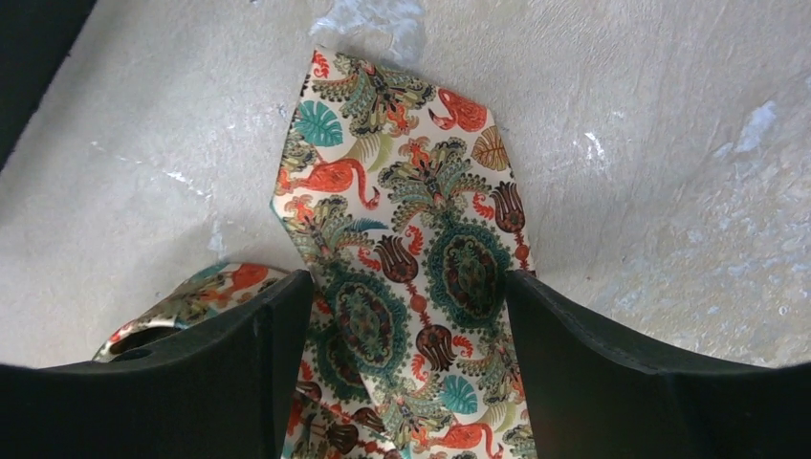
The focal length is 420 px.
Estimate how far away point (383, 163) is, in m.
0.132
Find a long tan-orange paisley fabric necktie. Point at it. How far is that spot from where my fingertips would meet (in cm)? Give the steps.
Where the fingertips would meet: at (408, 278), depth ≈ 15.0 cm
Long tan-orange paisley fabric necktie: at (395, 205), depth ≈ 13.6 cm
Ahead = object depth − fingertip depth = 13.6 − 15.0 = -1.4 cm
Right of the fingertips ≈ -0.4 cm
Down from the fingertips ≈ -2.5 cm
Straight-line distance = √(ahead² + right² + down²) = √((-1.4)² + (-0.4)² + (-2.5)²) = 2.9 cm
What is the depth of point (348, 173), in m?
0.133
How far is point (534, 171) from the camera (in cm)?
13.9
